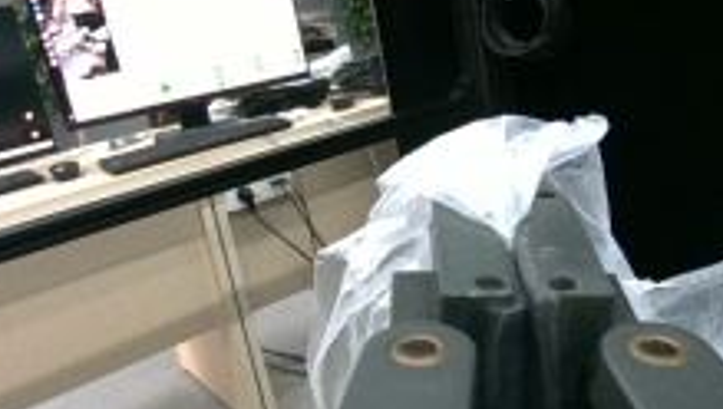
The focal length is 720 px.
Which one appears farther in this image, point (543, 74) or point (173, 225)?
point (173, 225)

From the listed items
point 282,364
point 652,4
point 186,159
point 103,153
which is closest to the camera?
point 652,4

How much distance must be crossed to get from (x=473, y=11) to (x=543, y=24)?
164 mm

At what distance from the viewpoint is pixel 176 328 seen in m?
1.749

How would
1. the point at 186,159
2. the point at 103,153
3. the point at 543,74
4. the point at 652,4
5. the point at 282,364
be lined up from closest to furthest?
the point at 652,4 < the point at 543,74 < the point at 186,159 < the point at 103,153 < the point at 282,364

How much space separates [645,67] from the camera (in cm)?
120.7

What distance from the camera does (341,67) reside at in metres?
2.195

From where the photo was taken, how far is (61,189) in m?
1.550

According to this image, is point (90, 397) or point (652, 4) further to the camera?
point (90, 397)

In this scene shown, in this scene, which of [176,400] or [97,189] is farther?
[176,400]

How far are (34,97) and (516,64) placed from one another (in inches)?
46.40

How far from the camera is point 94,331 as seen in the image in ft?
5.376

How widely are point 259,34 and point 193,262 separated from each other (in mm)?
616

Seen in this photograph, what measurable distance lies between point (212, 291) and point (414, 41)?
2.592 ft

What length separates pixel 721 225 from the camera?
1181 millimetres

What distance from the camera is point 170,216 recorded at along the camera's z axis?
169.1 cm

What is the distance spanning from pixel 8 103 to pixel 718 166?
62.78 inches

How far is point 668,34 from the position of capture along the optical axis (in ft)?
3.767

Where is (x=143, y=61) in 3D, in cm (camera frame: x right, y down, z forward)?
(-53.5, -35.9, 183.7)

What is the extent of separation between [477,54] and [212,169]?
1.964 feet

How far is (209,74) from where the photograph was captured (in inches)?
74.68

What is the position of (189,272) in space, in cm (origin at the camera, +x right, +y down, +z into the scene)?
(-39.8, 15.8, 174.5)

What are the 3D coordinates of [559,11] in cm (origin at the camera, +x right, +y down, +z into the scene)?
(35.8, -34.8, 125.3)
